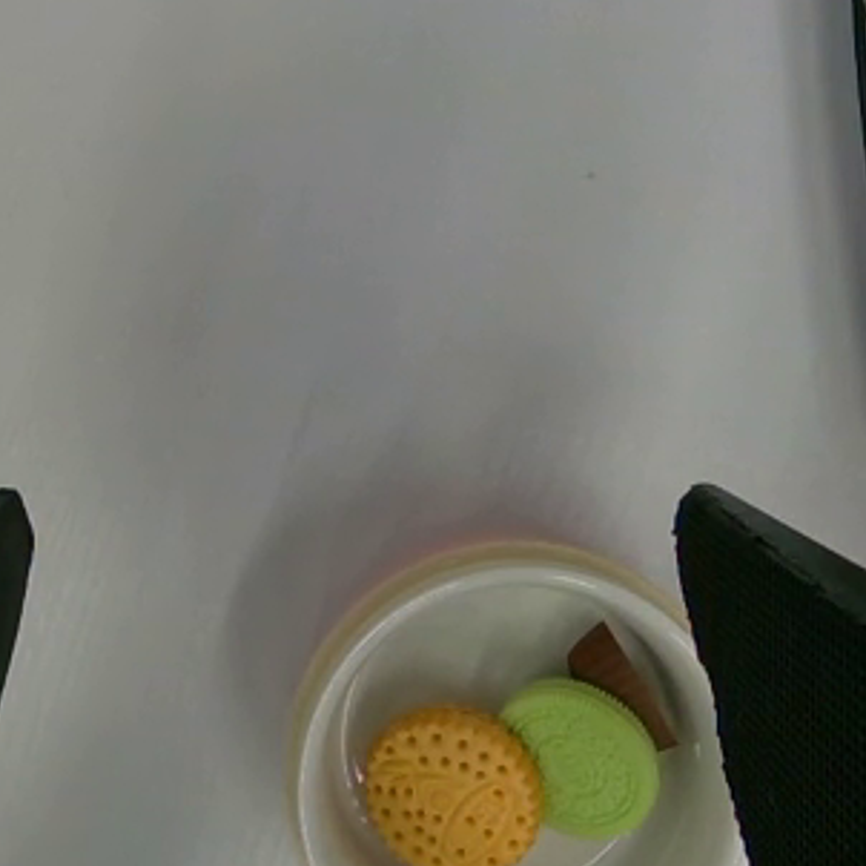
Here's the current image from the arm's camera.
1. If the orange biscuit near (454, 792) were pushed straight toward the green biscuit near (586, 758), which way would it move from the camera's view, right or left?
[A] right
[B] left
[A] right
2. To shift a digital zoom from framing the orange biscuit near (454, 792) to framing the green biscuit near (586, 758), which horizontal direction must the view pan in the image, left or right?
[A] right
[B] left
[A] right
